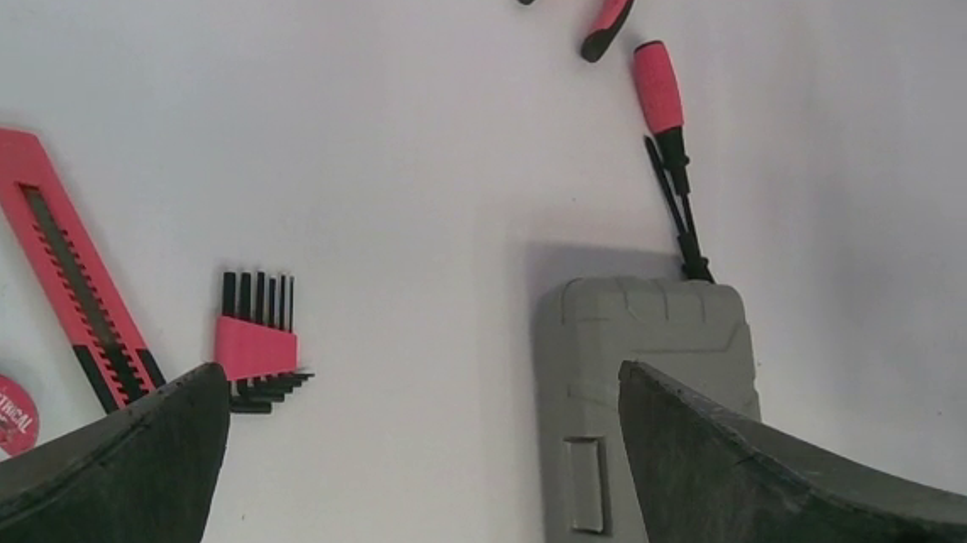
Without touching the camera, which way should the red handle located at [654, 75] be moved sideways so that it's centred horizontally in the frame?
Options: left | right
left
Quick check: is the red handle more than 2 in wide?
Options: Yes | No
No
